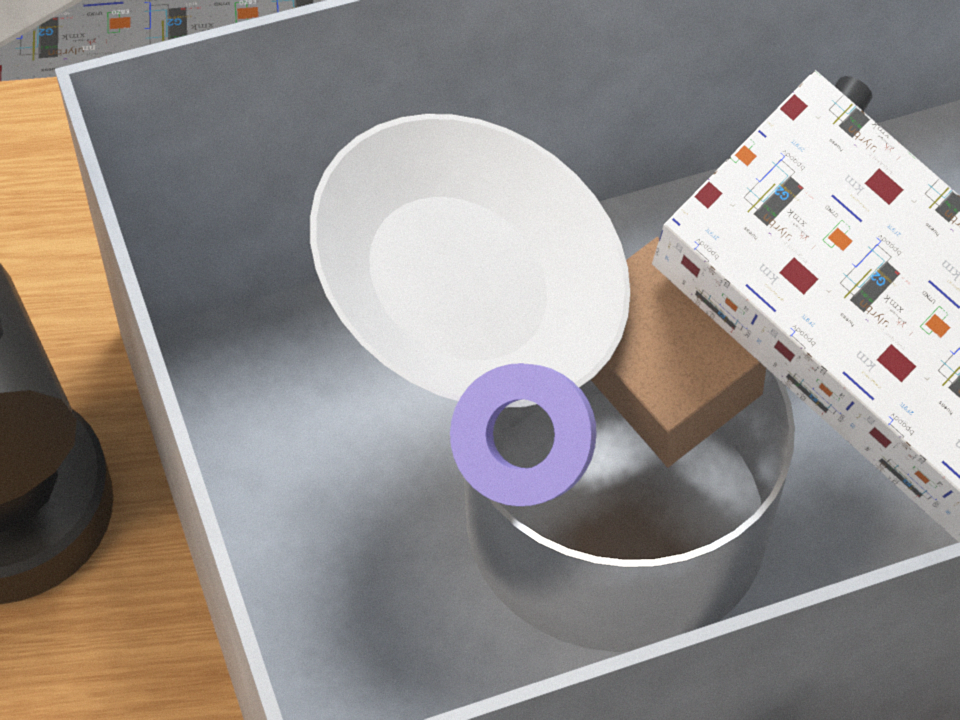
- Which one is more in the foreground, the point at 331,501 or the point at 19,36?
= point at 331,501
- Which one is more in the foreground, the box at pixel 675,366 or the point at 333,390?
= box at pixel 675,366
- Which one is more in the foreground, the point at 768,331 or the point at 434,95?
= point at 768,331
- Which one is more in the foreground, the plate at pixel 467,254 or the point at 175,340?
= plate at pixel 467,254
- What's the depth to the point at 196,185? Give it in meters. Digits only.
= 1.08
